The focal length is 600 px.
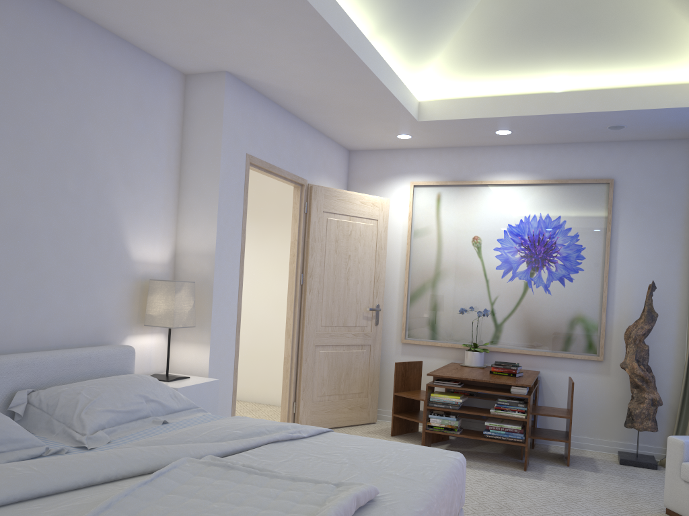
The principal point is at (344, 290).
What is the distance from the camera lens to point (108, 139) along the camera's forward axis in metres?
3.23

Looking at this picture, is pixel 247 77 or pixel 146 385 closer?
pixel 146 385

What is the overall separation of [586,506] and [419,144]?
3188 millimetres

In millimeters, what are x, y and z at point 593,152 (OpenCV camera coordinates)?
(2028, -1117, 4846)

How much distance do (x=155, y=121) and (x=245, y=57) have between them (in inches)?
26.0

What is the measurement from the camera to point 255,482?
6.29 ft

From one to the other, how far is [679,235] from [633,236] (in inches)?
12.7

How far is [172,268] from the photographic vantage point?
3788 mm

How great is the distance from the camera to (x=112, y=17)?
3.02 meters

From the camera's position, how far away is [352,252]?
5.09m

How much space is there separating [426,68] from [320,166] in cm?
120

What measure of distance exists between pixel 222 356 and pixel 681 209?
363cm

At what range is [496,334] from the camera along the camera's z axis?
5095 millimetres

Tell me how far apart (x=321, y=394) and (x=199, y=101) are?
2483 mm

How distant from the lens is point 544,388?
4954 millimetres

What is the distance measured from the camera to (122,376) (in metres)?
2.91

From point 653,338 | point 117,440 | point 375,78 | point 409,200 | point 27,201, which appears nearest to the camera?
point 117,440

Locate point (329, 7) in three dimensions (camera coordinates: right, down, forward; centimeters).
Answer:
(-7, -140, 295)

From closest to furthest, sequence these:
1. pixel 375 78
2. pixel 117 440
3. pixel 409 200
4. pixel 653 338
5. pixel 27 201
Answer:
1. pixel 117 440
2. pixel 27 201
3. pixel 375 78
4. pixel 653 338
5. pixel 409 200

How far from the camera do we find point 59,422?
2.54 m

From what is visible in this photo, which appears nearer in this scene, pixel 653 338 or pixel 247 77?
pixel 247 77

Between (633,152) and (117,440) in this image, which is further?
(633,152)

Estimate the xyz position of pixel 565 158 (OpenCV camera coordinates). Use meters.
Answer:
(1.83, -1.09, 4.93)
